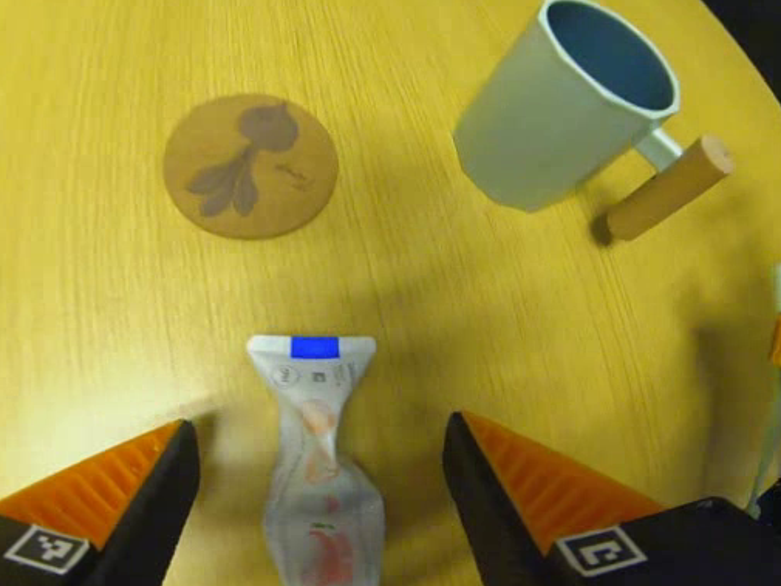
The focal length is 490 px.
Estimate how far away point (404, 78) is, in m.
0.285
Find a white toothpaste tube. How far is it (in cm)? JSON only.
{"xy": [323, 504], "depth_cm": 14.7}
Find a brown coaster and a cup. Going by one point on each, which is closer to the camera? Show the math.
Brown coaster: pixel (248, 152), depth: about 23.8 cm
Cup: pixel (579, 95), depth: about 16.6 cm
Depths: 16.6 < 23.8
Closer: cup
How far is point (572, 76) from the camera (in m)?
0.162
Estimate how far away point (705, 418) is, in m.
0.212
